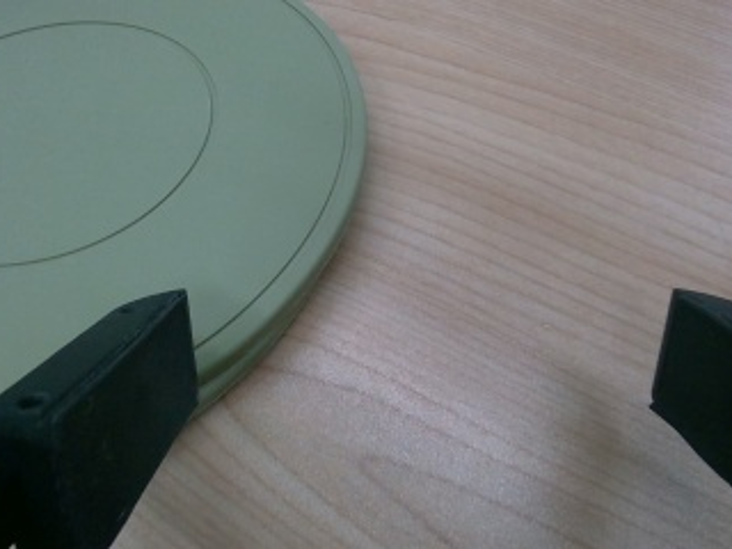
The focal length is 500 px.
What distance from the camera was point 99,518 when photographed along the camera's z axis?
0.206ft

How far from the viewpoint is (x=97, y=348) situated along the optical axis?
0.065 metres

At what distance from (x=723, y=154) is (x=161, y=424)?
163mm

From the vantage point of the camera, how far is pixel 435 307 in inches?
4.71

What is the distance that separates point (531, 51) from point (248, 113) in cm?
10.1

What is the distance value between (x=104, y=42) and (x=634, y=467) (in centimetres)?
17.4

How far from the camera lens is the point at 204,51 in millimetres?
138

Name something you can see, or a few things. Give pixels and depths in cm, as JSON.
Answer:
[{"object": "green plate", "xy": [69, 149], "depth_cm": 11.3}]

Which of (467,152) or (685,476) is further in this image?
(467,152)

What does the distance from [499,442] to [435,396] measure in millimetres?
16

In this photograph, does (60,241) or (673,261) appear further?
(673,261)

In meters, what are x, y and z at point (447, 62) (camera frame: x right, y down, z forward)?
(0.027, -0.069, 0.162)

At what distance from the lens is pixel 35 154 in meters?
0.113

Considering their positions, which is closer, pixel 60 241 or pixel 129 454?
pixel 129 454

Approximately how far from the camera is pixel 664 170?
5.50 inches

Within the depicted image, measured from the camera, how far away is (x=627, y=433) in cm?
10.5

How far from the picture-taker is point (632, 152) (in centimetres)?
14.3

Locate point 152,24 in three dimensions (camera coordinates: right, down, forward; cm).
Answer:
(-6.3, -7.3, 14.7)
